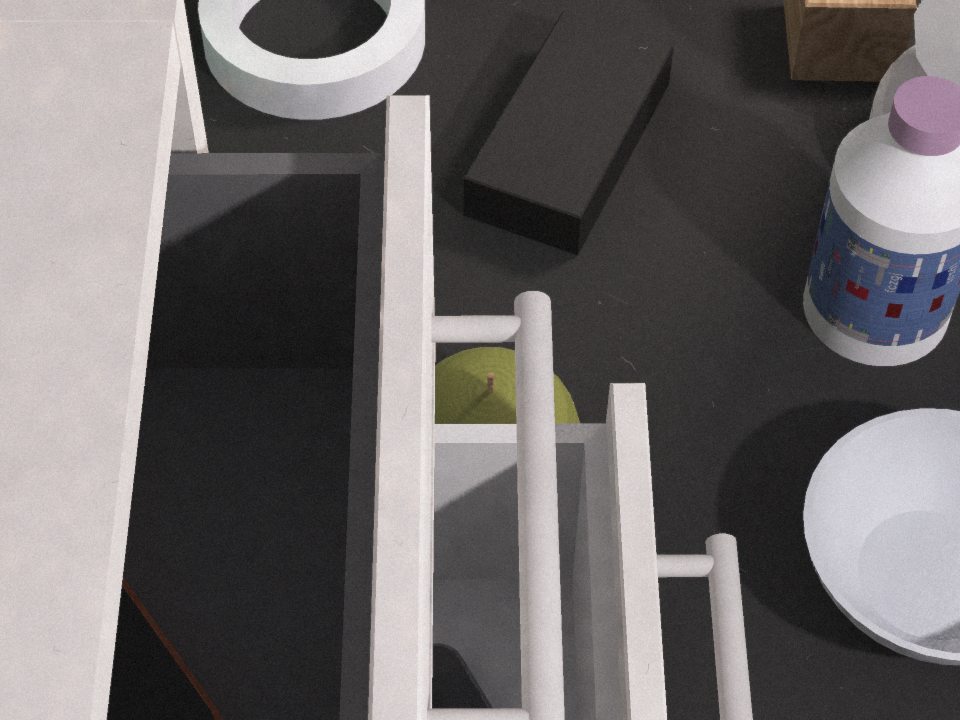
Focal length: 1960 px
So how far away from us is the block @ (846, 37) in this picture in cm?
Answer: 91.5 cm
So how far away from us is pixel (522, 345) in this picture in cm?
Answer: 57.0 cm
So how far away from us is the bottle @ (891, 231) in this picture in cm?
Answer: 77.3 cm
So how far away from us is pixel (885, 464) in this picture in cm?
Answer: 79.1 cm
So how far away from us is the box @ (568, 132) in this picture in cm?
Answer: 88.4 cm
